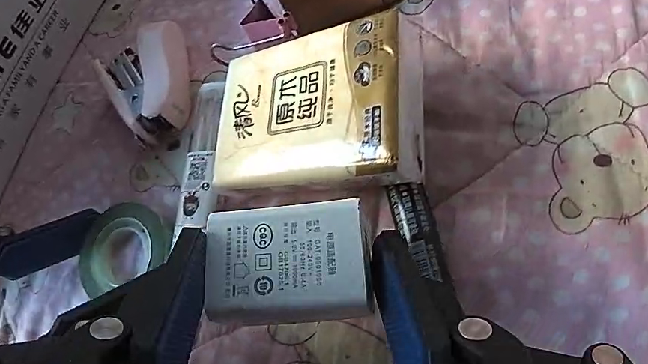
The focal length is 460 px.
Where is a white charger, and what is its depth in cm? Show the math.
Position in the image: (287, 262)
Edges: (279, 206), (290, 323)
Size in the image = sqrt((290 - 279)**2 + (323 - 206)**2) = 118 px
Physical size ~ 3.0 cm
Distance = focal length * physical size / size in the image = 460 * 3.0 / 118 = 11.7 cm
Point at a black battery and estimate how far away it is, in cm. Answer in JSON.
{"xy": [414, 221], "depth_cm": 14.2}
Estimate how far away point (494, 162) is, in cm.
15.0
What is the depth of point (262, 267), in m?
0.113
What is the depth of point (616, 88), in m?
0.142
